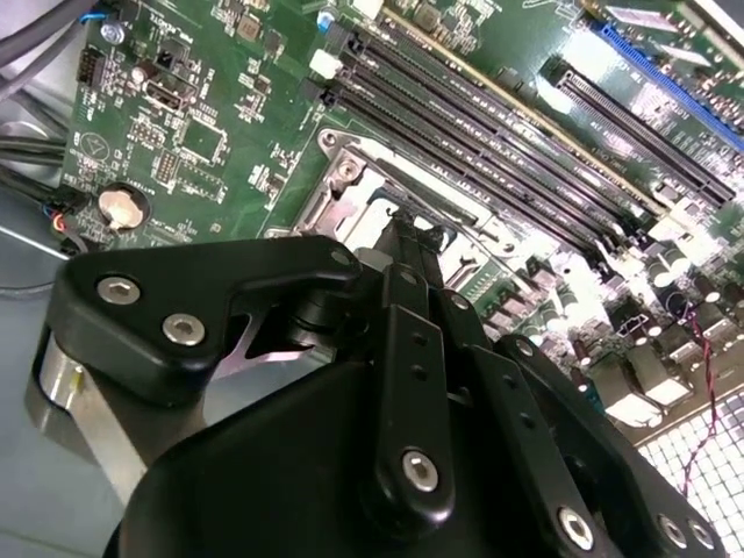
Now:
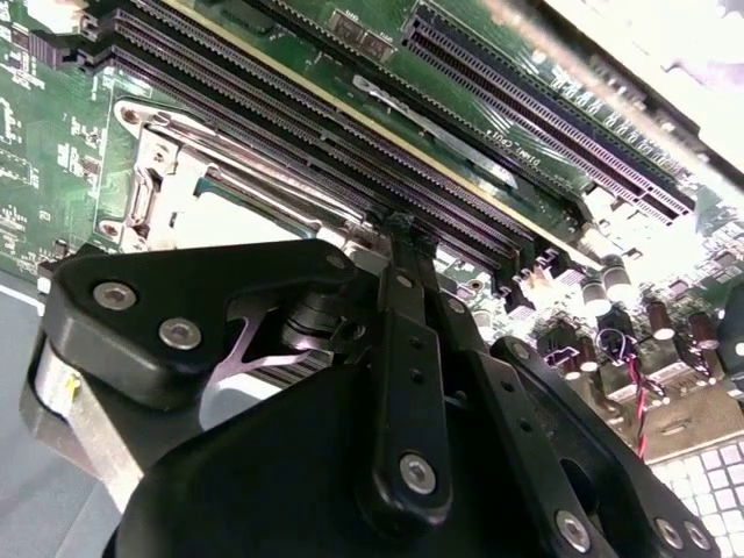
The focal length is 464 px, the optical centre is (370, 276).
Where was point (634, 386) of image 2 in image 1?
[691, 343]
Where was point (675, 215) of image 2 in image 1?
[724, 201]
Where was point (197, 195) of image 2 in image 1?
[369, 203]
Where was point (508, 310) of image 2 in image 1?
[605, 281]
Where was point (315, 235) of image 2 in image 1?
[454, 231]
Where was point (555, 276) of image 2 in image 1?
[642, 249]
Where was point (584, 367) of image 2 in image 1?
[651, 332]
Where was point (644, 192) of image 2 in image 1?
[704, 185]
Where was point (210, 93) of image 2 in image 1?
[402, 121]
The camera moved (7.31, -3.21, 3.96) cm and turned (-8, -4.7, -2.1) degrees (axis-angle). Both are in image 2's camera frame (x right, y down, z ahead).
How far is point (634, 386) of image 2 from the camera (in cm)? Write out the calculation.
Match in image 1: (691, 343)
Lens distortion: small
Corrected for the turn = (691, 343) rotated by (8, 4.7, 2.1) degrees = (745, 293)
Disparity in x = 745 - 634 = 111 px
Pixels from centre = 745 - 370 = 375 px
Depth = (focal length × move right - pixels from centre × move ahead) / disparity = (464 × 7.31 - 375 × 3.96) / 111 = (3391.84 - 1485) / 111 = 1906.84 / 111 = 17.2 cm
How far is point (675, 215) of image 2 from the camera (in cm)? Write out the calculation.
Match in image 1: (724, 201)
Lens distortion: small
Corrected for the turn = (724, 201) rotated by (8, 4.7, 2.1) degrees = (806, 140)
Disparity in x = 806 - 675 = 131 px
Pixels from centre = 806 - 370 = 436 px
Depth = (focal length × move right - pixels from centre × move ahead) / disparity = (464 × 7.31 - 436 × 3.96) / 131 = (3391.84 - 1726.56) / 131 = 1665.28 / 131 = 12.7 cm
